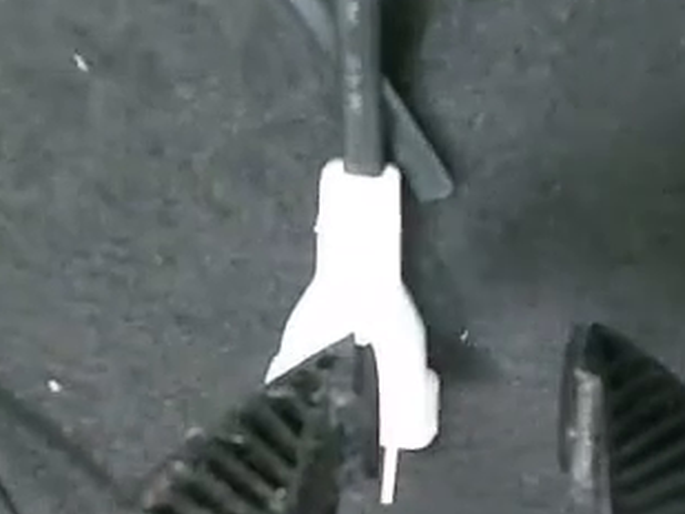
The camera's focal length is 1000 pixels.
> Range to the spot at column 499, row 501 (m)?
Around 0.158 m.
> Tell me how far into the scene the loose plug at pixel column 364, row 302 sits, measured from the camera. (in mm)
131 mm or so.
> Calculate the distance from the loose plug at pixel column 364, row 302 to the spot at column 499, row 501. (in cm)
~4.7 cm
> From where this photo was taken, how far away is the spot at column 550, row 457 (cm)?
About 15.1 cm from the camera.
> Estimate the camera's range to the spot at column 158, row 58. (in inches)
Around 4.9 in.
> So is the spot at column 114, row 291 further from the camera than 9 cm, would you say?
yes
